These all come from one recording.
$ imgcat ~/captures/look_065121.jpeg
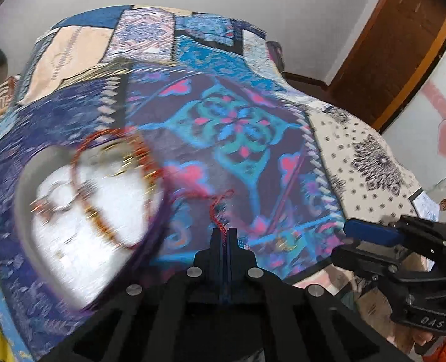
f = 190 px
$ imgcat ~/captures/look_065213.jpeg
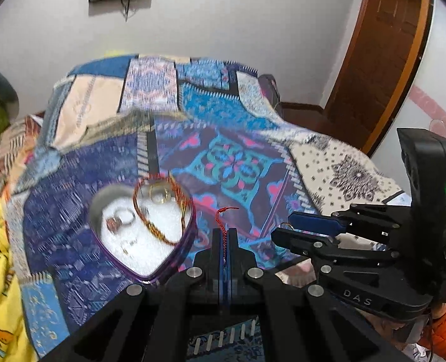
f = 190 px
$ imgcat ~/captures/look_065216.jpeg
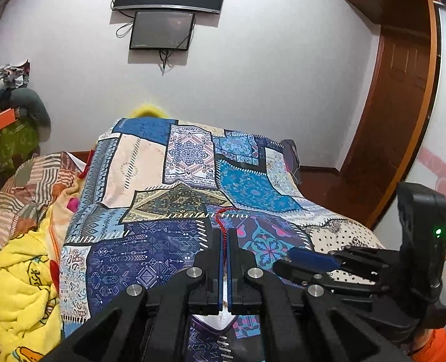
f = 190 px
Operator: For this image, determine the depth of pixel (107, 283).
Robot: It's 21.3 cm away.
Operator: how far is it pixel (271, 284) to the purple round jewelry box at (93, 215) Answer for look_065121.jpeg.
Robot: Roughly 9.3 cm in a straight line.
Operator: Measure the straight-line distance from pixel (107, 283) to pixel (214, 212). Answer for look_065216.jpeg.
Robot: ~23.6 cm
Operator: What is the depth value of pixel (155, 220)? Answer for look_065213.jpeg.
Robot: Close to 16.5 cm.
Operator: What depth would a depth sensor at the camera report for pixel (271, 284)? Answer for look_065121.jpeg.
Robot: The depth is 6.9 cm.
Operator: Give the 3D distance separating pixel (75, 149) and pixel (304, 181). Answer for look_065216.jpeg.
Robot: Around 216.9 cm.
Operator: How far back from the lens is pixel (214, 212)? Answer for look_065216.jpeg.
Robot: Somewhere near 37.3 cm.
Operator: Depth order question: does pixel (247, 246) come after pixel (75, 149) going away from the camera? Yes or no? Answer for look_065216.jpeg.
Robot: No.
